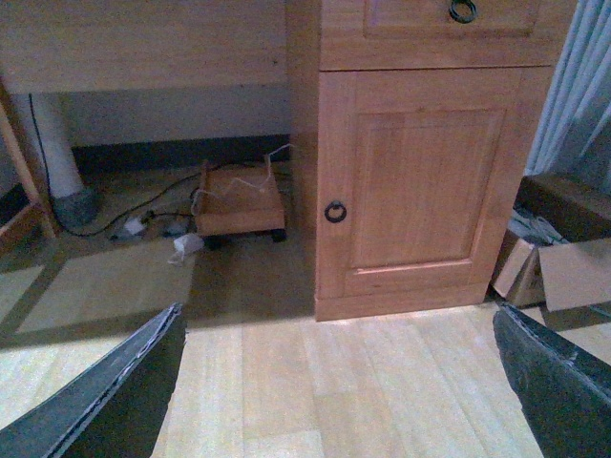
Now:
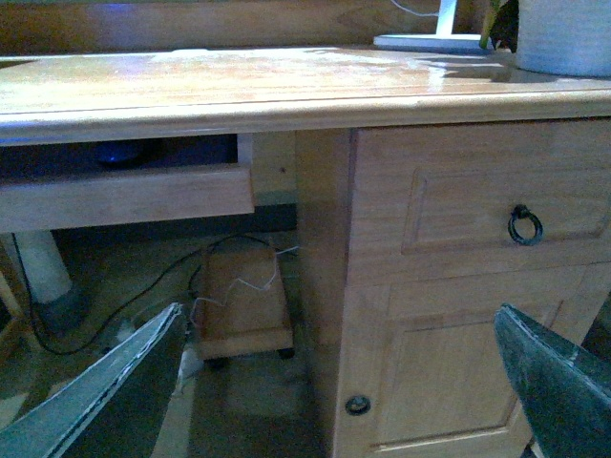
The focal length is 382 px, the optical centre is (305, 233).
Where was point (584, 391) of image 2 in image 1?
on the gripper
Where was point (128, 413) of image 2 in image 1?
on the gripper
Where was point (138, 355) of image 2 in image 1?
on the gripper
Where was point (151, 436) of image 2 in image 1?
on the gripper
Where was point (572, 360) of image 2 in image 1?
on the gripper
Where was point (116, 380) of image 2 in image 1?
on the gripper
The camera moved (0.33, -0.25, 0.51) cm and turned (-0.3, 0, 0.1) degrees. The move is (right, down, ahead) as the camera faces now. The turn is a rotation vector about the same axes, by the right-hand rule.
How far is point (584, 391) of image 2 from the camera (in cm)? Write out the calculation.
Same point in image 1: it moves with the camera, so can't triangulate
Depth ≈ 7.2 cm
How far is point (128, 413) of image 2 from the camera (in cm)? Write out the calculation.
Same point in image 1: it moves with the camera, so can't triangulate
Depth ≈ 7.4 cm
